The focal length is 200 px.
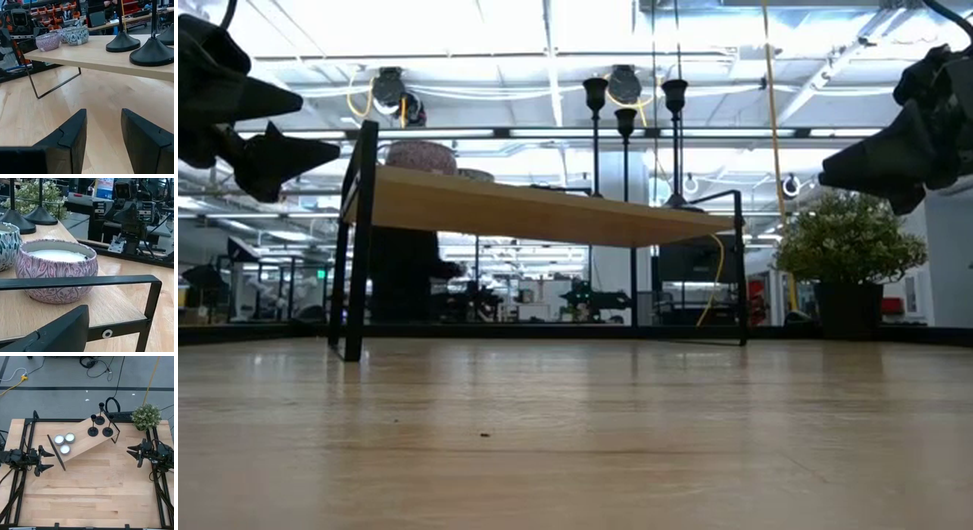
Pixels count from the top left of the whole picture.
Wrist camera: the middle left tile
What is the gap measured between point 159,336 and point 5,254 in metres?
0.294

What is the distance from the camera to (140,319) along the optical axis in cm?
14.8

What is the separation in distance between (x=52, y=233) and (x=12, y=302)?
0.739 feet

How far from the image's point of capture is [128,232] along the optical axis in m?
0.715

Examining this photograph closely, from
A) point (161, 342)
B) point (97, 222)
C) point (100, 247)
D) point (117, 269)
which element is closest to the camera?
point (161, 342)

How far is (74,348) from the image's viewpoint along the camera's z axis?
86mm

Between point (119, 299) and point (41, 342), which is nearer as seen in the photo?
point (41, 342)

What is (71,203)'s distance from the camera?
1113 millimetres

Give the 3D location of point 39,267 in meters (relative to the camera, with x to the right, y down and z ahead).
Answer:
(-0.030, 0.002, 0.142)

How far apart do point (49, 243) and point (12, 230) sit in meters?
0.052

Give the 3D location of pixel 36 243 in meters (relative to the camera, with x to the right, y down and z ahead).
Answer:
(-0.041, -0.018, 0.185)

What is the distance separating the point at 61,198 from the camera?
0.702 meters

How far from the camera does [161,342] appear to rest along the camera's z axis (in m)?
0.335

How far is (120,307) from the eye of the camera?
0.162 m

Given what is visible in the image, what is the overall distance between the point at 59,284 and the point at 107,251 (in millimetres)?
653

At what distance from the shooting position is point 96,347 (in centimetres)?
32.0

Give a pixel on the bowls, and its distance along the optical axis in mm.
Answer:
[56,267], 140 mm

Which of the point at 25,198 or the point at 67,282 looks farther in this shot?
the point at 25,198
